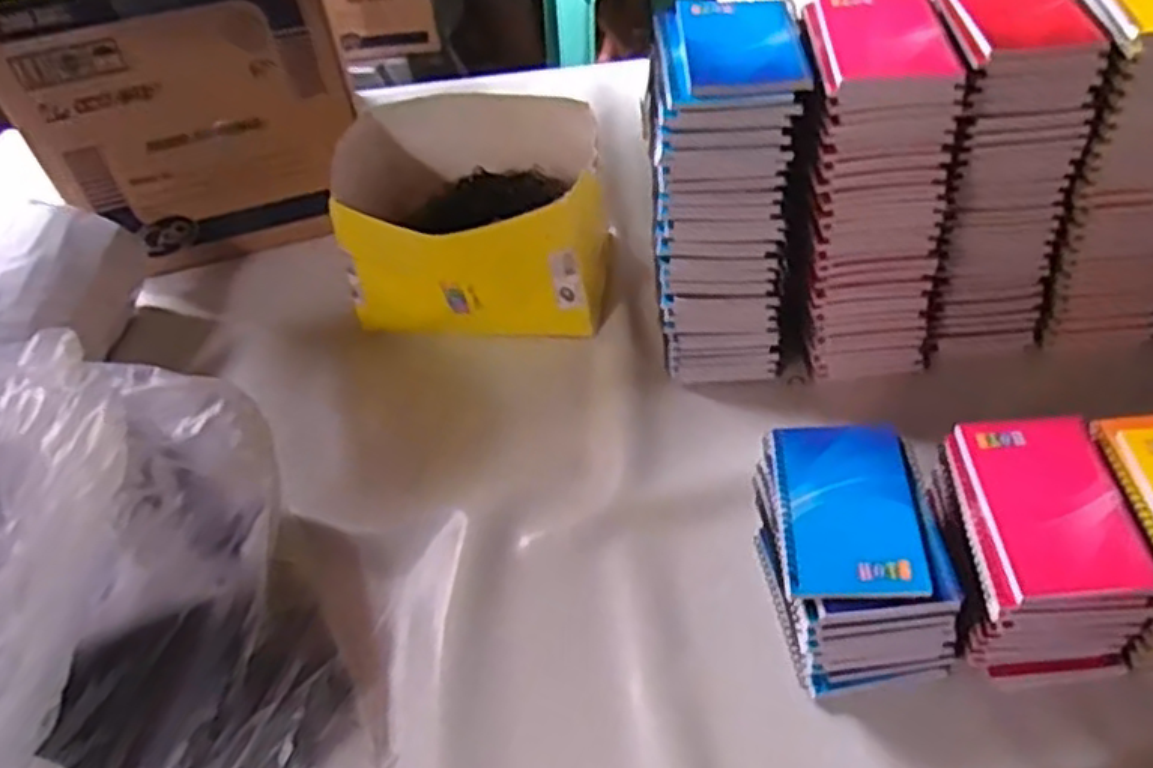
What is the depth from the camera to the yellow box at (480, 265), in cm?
81.8
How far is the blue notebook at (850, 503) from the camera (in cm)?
56.7
